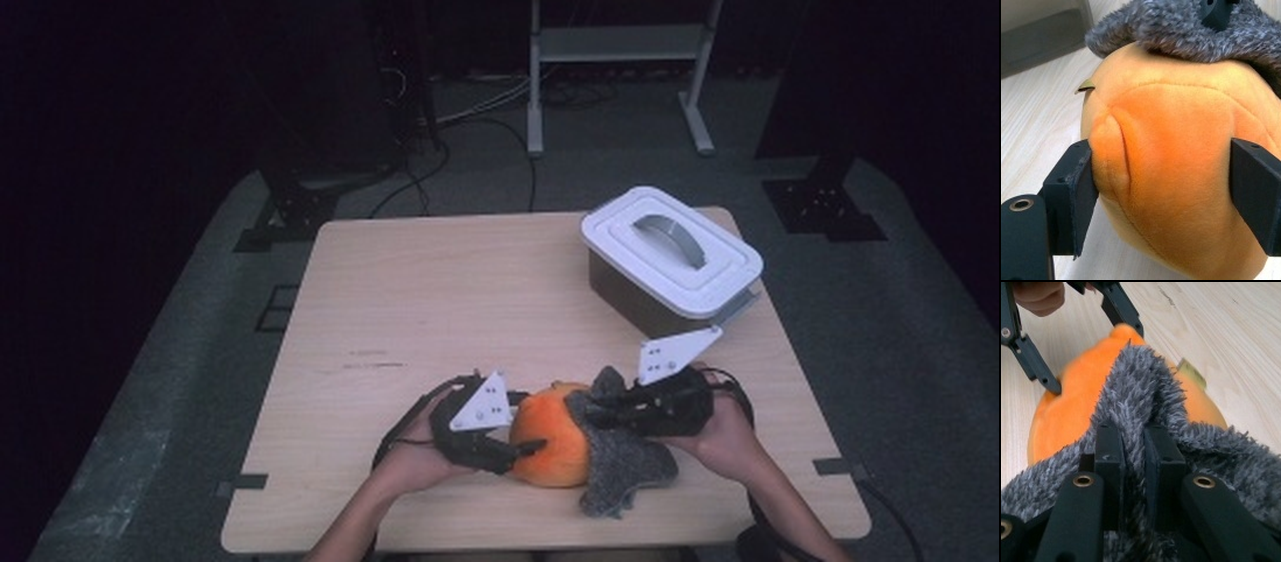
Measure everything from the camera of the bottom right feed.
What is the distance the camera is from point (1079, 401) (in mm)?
113

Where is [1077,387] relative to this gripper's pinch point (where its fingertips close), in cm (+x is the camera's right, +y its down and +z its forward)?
(-2.3, -2.3, 0.7)

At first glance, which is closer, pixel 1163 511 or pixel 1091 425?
pixel 1163 511

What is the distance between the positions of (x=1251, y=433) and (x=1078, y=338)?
23.1cm

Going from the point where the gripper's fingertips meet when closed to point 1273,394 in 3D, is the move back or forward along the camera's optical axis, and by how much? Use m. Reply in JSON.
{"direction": "forward", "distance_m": 0.160}

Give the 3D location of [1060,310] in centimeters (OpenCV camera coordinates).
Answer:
(-12.1, -16.7, 36.5)

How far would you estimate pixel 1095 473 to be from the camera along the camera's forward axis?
0.068m

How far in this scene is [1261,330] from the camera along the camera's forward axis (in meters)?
0.334

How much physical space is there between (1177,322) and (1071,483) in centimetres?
32.5

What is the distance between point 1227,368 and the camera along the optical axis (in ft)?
0.963

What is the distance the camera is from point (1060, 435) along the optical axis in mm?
108

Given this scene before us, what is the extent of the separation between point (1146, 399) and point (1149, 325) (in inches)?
11.02

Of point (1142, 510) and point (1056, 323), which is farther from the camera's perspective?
point (1056, 323)

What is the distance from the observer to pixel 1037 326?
34.1 cm

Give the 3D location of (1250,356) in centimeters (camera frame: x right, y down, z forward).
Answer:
(12.1, -7.4, 30.5)

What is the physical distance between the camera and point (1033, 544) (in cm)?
5.7

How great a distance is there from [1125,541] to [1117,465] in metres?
0.027

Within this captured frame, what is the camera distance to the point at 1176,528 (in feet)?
0.234

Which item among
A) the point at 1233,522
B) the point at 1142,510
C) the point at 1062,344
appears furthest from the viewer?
the point at 1062,344

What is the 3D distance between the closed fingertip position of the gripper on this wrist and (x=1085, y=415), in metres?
0.019

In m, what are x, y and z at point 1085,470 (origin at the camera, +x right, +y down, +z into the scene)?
(-0.016, 0.014, 0.074)

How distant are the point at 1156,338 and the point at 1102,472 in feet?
0.933

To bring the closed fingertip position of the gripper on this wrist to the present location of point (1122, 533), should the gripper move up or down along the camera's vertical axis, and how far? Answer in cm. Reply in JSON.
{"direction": "down", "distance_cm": 2.8}

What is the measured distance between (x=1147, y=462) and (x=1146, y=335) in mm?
279

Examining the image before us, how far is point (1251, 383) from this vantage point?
0.281 m

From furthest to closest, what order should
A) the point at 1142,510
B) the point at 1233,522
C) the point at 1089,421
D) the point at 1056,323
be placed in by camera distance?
the point at 1056,323 > the point at 1089,421 > the point at 1142,510 > the point at 1233,522

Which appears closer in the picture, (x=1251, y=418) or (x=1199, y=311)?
(x=1251, y=418)
